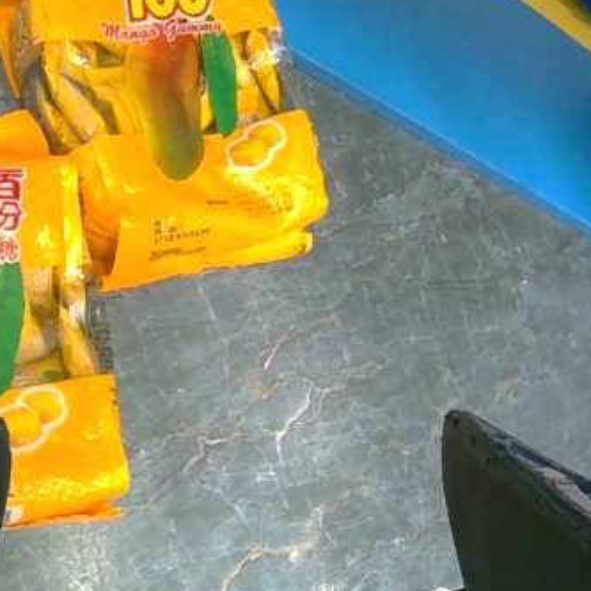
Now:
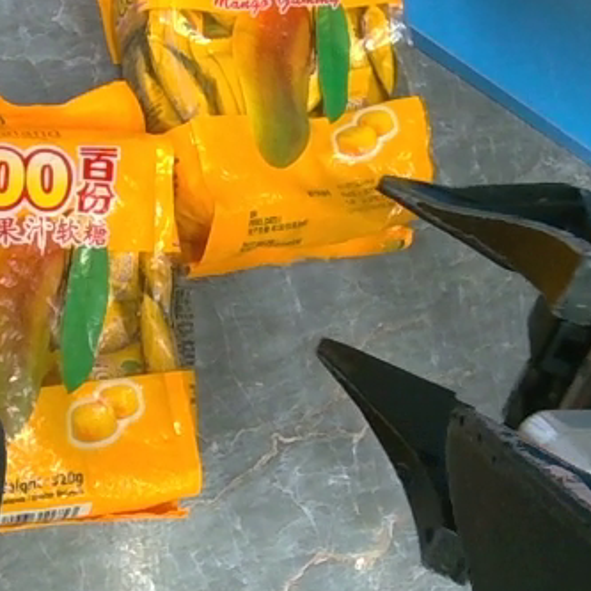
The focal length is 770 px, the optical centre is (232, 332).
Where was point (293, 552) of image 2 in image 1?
[228, 550]
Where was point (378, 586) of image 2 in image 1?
[314, 576]
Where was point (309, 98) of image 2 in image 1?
[202, 116]
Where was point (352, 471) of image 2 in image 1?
[278, 467]
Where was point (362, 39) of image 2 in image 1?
[247, 61]
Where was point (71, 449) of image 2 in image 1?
out of view
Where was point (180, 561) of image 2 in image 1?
[118, 568]
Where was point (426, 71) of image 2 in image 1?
[313, 91]
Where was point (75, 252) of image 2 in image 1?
out of view
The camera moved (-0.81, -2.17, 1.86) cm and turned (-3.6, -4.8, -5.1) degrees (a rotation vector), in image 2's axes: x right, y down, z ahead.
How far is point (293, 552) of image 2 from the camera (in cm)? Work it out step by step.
Same point in image 1: (228, 550)
Lens distortion: small
With the camera's turn undone = (228, 550) rotated by (3.6, 4.8, 5.1) degrees = (275, 501)
Disparity in y = 501 - 552 = -51 px
Pixels from centre = 501 - 332 = 169 px
Depth = (focal length * move down - pixels from centre * move ahead) / disparity = (770 * (-2.17) - 169 * 1.86) / (-51) = (-1670.9 - 314.34) / (-51) = -1985.24 / (-51) = 38.9 cm
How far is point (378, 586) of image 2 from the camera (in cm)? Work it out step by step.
Same point in image 1: (314, 576)
Lens distortion: small
With the camera's turn undone = (314, 576) rotated by (3.6, 4.8, 5.1) degrees = (358, 535)
Disparity in y = 535 - 586 = -51 px
Pixels from centre = 535 - 332 = 203 px
Depth = (focal length * move down - pixels from centre * move ahead) / disparity = (770 * (-2.17) - 203 * 1.86) / (-51) = (-1670.9 - 377.58) / (-51) = -2048.48 / (-51) = 40.2 cm
